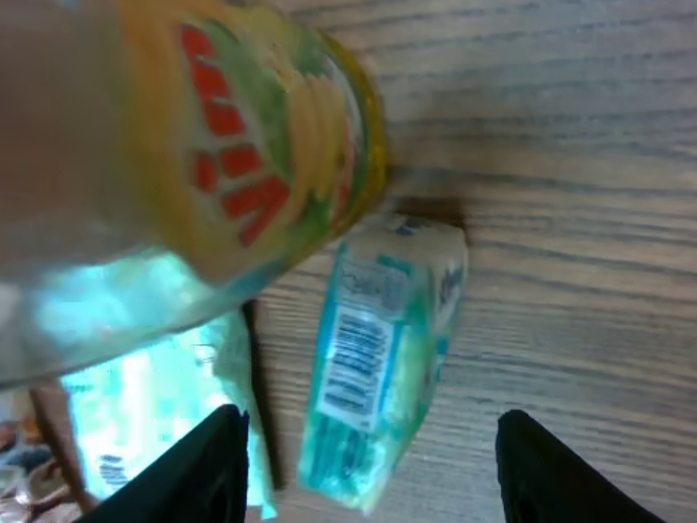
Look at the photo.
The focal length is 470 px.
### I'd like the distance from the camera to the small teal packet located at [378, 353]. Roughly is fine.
12cm

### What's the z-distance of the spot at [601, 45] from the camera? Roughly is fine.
13cm

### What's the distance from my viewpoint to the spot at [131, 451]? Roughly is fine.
18cm

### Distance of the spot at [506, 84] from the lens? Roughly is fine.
14cm

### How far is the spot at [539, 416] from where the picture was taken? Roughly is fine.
16cm

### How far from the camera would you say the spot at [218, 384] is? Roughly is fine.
17cm

